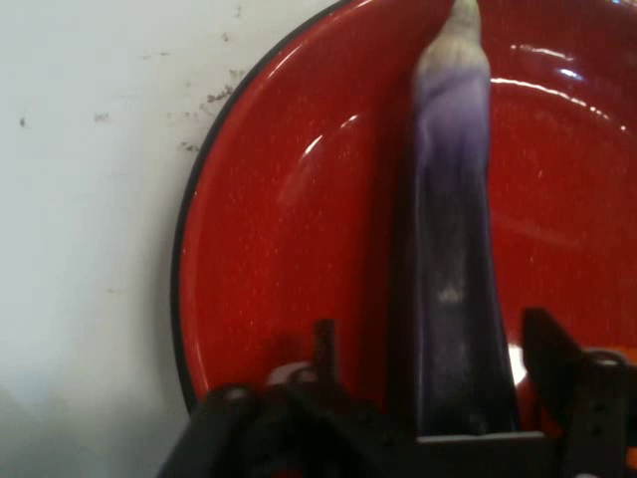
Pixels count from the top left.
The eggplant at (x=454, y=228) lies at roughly 20 cm from the camera.
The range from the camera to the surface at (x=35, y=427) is 21 cm.
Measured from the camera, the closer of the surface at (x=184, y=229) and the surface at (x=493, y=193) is the surface at (x=184, y=229).
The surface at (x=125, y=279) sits 23 cm from the camera.
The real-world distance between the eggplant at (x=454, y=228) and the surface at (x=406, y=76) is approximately 8 cm.
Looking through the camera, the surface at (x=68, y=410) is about 21 cm away.
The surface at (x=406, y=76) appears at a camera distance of 25 cm.
